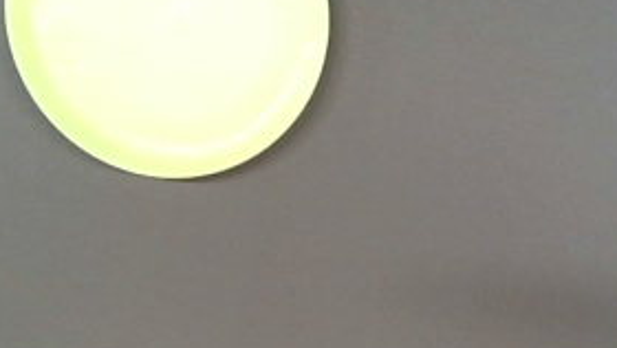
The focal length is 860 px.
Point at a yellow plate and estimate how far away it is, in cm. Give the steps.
Position in the image: (168, 18)
Edge pixels: (5, 12), (327, 12)
Size in pixels = 327 − 5 = 322 px
Real size ≈ 18.4 cm
Distance = focal length × real size / size in pixels = 860 × 18.4 / 322 = 49.1 cm
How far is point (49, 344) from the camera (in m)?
0.549
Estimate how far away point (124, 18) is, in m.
0.503
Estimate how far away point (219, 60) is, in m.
0.512
